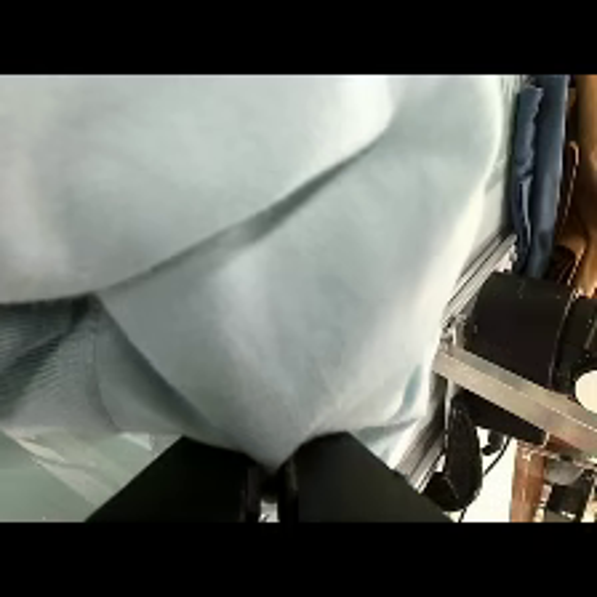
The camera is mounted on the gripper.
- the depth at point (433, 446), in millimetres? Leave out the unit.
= 551
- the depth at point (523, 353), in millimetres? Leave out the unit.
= 502
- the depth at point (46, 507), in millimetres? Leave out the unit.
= 211
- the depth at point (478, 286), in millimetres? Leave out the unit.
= 553
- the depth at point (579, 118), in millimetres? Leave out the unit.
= 591
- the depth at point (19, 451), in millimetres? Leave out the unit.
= 199
